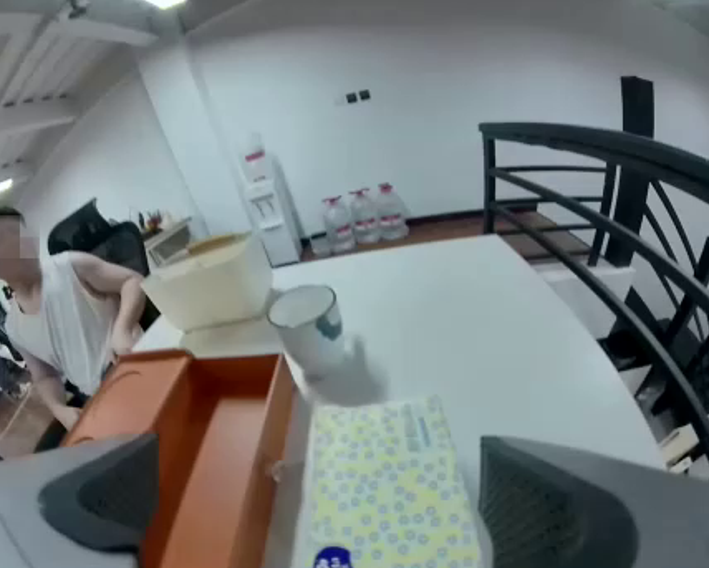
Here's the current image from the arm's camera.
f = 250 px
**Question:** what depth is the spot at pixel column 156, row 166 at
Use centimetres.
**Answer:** Depth: 202.2cm.

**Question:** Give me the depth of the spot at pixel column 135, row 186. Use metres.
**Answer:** Close to 2.070m.

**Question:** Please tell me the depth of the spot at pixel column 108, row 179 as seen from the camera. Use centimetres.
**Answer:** Somewhere near 199.2cm.

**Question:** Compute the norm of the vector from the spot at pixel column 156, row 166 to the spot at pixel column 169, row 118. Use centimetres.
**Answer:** Close to 53.9cm.

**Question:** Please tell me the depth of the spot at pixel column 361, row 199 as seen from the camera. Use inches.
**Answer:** About 90.9in from the camera.

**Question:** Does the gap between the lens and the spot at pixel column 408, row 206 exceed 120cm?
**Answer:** yes

